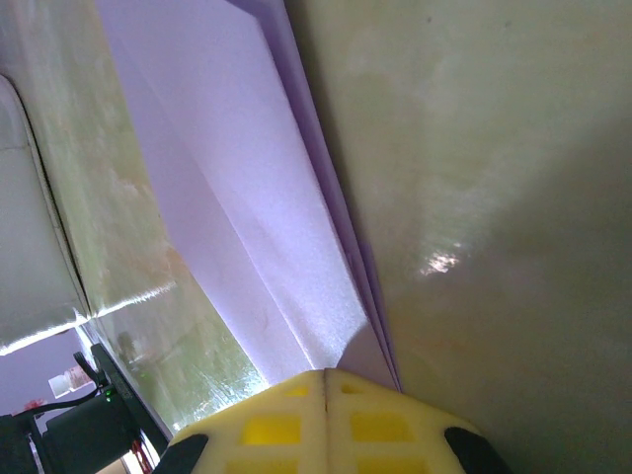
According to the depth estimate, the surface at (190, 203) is 12.2 centimetres from the camera.
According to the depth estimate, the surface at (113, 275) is 25.3 centimetres from the camera.
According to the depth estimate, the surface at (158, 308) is 19.4 centimetres from the camera.
